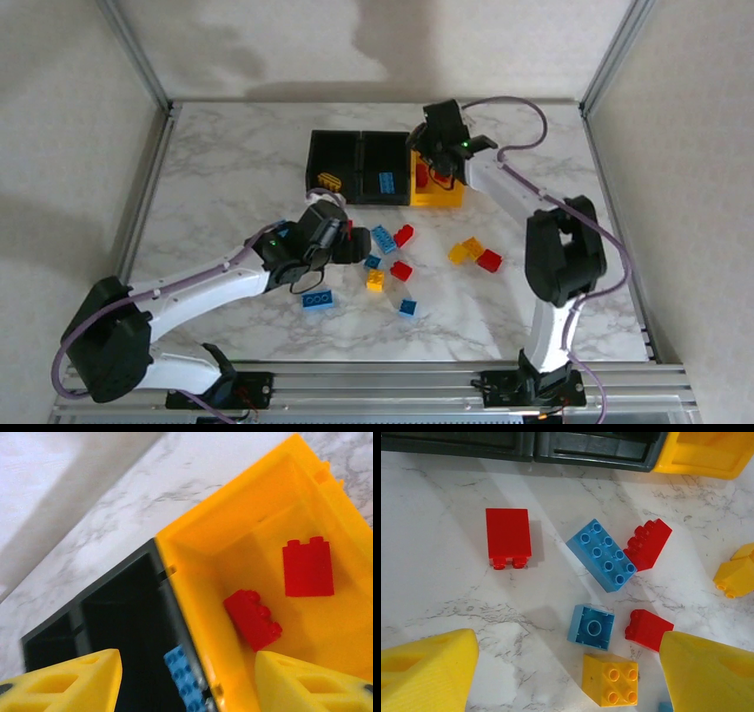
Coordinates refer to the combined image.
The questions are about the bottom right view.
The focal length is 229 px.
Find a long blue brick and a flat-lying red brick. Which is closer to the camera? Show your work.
Long blue brick: pixel (602, 555), depth ≈ 20.7 cm
Flat-lying red brick: pixel (508, 537), depth ≈ 17.1 cm
Compare the depths: 17.1 < 20.7
Closer: flat-lying red brick
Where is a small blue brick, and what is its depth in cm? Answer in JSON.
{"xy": [590, 627], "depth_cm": 20.0}
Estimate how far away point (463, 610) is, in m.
0.183
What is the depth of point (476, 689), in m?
0.177
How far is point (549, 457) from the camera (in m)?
0.191
